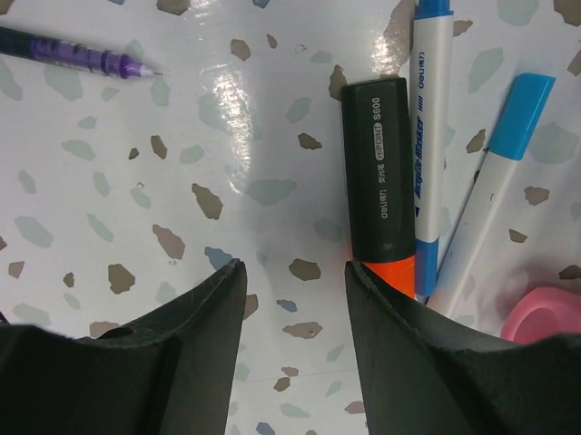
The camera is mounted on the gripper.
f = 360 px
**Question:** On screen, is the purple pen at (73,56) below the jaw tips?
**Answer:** No.

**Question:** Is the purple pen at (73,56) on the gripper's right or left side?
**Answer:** Left.

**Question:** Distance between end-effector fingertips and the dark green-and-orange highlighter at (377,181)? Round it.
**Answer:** 5 centimetres.

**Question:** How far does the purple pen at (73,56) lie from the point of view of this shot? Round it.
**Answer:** 13 centimetres.

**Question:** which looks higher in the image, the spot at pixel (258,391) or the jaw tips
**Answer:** The jaw tips.

